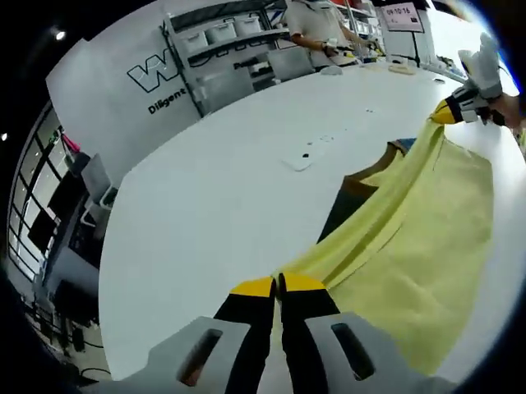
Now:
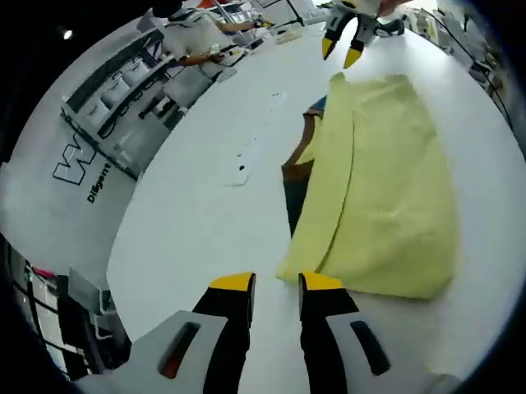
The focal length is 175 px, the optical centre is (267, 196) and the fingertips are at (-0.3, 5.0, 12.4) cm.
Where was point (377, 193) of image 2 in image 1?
[414, 259]
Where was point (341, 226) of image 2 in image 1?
[365, 264]
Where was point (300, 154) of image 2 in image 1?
[368, 175]
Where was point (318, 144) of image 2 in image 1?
[389, 175]
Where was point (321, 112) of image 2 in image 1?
[405, 150]
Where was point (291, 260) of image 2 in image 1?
[304, 263]
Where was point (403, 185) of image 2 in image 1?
[439, 269]
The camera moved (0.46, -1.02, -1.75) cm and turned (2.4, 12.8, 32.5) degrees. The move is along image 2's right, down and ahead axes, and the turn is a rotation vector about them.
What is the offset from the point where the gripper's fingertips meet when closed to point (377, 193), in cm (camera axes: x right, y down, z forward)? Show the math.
In image 1: (414, 259)
Lens distortion: too large to triangulate
Depth ≈ 15.3 cm
Right of the camera ≈ 11.3 cm
Down from the camera ≈ -0.3 cm
From the fingertips = (right, down, depth) - fingertips = (11.3, -0.3, 15.3) - (-0.3, 5.0, 12.4) = (11.6, -5.3, 2.9) cm
Between the fingers? no
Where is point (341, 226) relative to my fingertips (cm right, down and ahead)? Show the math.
In image 1: (365, 264)
Lens distortion: too large to triangulate
Depth ≈ 15.7 cm
Right of the camera ≈ 7.2 cm
Down from the camera ≈ 2.9 cm
From the fingertips = (right, down, depth) - fingertips = (7.2, 2.9, 15.7) - (-0.3, 5.0, 12.4) = (7.5, -2.1, 3.3) cm
Between the fingers? no
